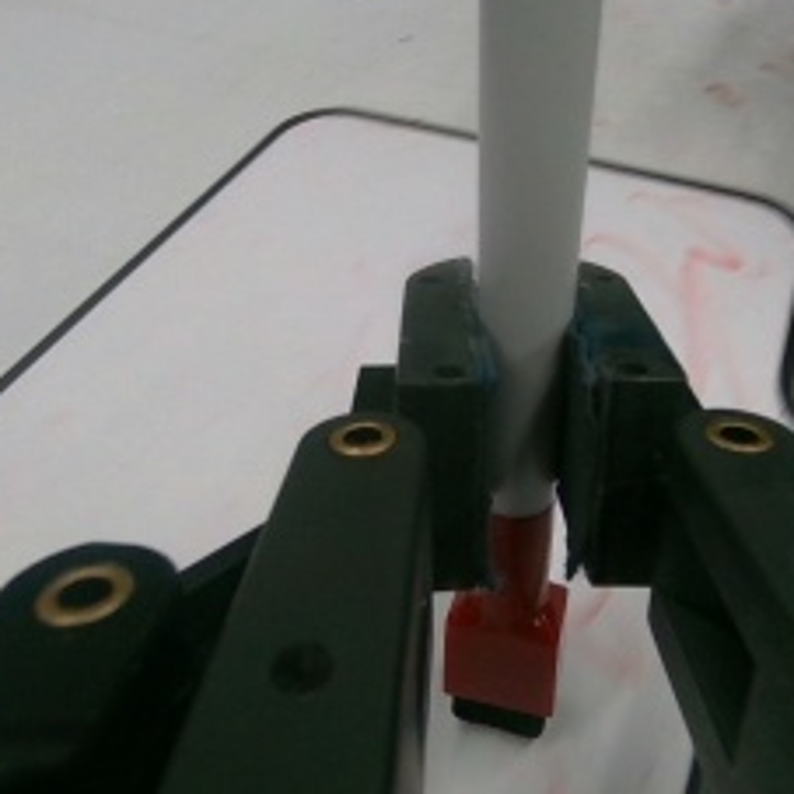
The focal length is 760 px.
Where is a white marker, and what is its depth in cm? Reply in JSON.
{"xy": [547, 190], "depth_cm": 8.1}
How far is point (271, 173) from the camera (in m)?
0.224
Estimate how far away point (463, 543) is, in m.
0.081
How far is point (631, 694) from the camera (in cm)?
12.2
